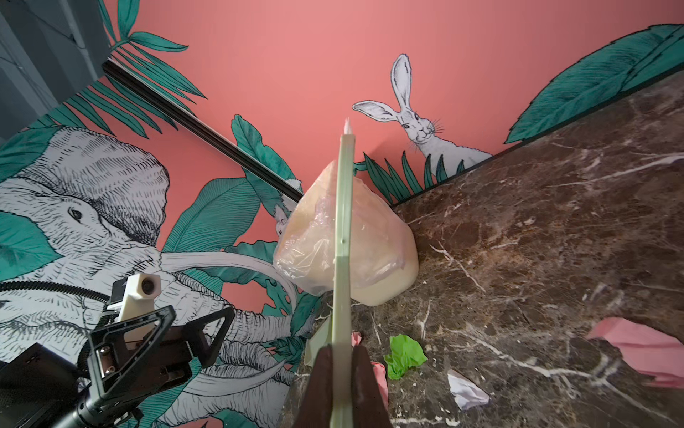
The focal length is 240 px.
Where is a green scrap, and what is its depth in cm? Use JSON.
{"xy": [407, 355], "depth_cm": 43.2}
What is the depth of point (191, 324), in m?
0.343
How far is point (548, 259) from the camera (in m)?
0.334
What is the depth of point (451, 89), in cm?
48.1
